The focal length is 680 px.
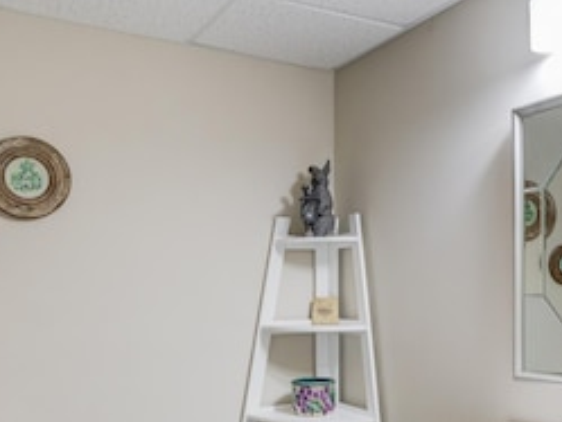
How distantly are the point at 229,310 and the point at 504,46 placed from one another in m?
1.32

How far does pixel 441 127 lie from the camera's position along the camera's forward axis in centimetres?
219

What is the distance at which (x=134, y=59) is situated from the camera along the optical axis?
8.24ft

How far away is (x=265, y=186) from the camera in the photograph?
2666mm

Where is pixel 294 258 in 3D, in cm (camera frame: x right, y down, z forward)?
(6, 20, 271)

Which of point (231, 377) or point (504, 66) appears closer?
point (504, 66)

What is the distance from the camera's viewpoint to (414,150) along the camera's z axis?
230cm

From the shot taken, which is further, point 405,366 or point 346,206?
point 346,206

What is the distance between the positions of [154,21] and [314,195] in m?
0.80

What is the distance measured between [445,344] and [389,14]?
1.07m

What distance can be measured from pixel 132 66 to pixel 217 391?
1.18m

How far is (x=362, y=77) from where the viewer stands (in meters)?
2.64

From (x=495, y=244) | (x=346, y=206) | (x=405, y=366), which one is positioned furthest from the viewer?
(x=346, y=206)

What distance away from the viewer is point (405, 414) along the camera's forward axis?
2265 mm

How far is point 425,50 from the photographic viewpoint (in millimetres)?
2279

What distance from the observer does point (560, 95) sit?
1.71m

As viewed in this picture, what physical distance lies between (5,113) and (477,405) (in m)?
1.73

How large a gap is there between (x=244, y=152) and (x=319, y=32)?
52 cm

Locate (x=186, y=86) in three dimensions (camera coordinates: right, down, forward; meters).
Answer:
(-0.32, -0.43, 2.58)

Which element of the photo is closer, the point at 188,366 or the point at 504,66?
the point at 504,66

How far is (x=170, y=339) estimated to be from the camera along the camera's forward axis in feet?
8.02

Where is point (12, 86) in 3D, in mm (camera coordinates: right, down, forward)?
(-833, -376, 2344)

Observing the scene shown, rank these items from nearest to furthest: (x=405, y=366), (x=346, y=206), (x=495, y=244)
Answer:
1. (x=495, y=244)
2. (x=405, y=366)
3. (x=346, y=206)
